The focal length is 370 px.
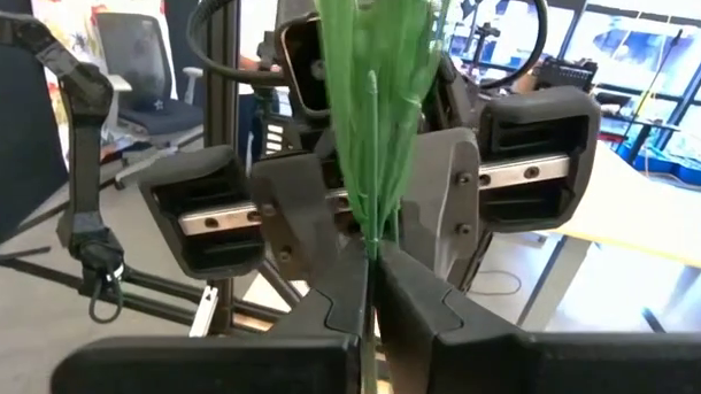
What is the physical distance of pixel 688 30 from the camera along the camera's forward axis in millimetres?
3576

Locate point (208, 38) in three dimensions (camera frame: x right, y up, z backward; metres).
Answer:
(-0.165, 0.185, -0.429)

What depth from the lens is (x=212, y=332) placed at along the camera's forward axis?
0.653 m

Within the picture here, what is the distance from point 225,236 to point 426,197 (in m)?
0.101

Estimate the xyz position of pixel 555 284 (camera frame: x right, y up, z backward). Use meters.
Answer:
(0.882, -0.375, -1.616)

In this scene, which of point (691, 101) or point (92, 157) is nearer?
point (92, 157)

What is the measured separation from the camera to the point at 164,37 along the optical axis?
104.00 inches

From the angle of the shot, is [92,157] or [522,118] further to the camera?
[92,157]

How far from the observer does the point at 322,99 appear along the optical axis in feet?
0.548

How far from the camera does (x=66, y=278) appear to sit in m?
1.819

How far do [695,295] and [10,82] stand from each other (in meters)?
4.318

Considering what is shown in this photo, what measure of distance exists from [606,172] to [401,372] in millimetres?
2134

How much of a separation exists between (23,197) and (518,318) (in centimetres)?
280.7

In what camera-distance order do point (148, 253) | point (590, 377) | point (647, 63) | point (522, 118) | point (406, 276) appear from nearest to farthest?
point (590, 377) → point (406, 276) → point (522, 118) → point (148, 253) → point (647, 63)

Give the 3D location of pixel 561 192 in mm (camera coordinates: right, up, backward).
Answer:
(93, 2, -167)

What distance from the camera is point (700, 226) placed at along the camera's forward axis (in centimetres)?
141.2

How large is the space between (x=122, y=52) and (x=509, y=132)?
2.901 m

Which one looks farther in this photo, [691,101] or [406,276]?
[691,101]

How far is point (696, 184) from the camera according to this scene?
400.4cm

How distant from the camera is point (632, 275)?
8.564 feet

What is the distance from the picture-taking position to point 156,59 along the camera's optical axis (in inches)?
101.14

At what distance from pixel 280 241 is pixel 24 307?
2.146 meters

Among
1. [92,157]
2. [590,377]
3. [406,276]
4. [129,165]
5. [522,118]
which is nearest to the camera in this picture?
[590,377]
